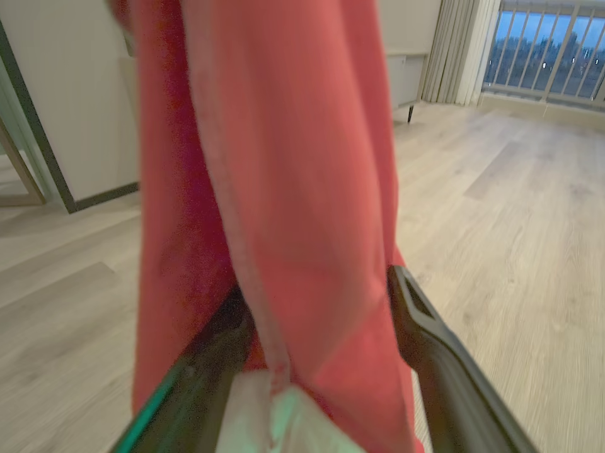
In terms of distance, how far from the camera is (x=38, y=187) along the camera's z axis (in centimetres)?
137.3

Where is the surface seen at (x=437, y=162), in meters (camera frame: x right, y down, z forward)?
(0.803, -0.381, 1.811)

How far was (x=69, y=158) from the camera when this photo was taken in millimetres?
1236

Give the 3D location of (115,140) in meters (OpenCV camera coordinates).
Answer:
(-0.766, -0.354, 1.329)

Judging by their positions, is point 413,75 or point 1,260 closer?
point 1,260

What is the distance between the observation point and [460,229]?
3.912 feet

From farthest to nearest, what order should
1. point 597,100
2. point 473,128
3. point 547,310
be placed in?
point 597,100, point 473,128, point 547,310

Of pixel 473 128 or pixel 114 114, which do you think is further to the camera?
pixel 473 128

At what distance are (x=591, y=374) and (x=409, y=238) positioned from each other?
62.2cm

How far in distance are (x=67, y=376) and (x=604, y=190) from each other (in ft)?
7.579

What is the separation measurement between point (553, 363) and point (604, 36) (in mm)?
3729

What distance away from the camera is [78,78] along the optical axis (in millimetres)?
1162

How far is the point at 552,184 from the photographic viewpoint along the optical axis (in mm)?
1587

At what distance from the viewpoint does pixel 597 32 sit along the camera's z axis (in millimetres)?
2726

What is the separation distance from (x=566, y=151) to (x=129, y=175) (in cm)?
271.6

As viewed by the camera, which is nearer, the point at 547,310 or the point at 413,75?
the point at 547,310

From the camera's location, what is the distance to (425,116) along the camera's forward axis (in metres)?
2.801

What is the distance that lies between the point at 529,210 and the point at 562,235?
20.2 cm

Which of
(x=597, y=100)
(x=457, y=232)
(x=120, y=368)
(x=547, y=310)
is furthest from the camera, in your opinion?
(x=597, y=100)

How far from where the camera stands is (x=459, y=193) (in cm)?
147.2

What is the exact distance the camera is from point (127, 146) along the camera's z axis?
1.375 metres

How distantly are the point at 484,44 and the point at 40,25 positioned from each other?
3362 millimetres

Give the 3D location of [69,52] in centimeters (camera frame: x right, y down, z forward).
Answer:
(-80.8, -60.5, 111.0)
